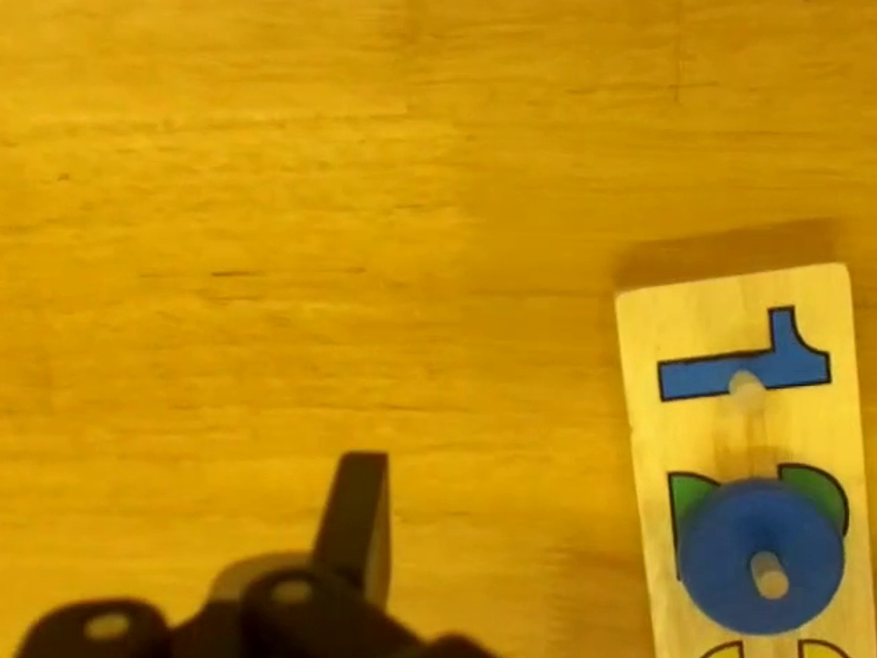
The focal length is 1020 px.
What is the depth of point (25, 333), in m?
0.267
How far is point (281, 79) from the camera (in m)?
0.246
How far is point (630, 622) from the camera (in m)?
0.267
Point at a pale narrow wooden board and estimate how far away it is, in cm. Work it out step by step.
Position in the image: (704, 440)
Edge pixels: (638, 498), (865, 479)
Span in the image = √((865 - 638)² + (498 - 479)²) = 228 px
Real span ≈ 5.5 cm
Distance = focal length · real span / span in the image = 1020 · 5.5 / 228 = 24.6 cm
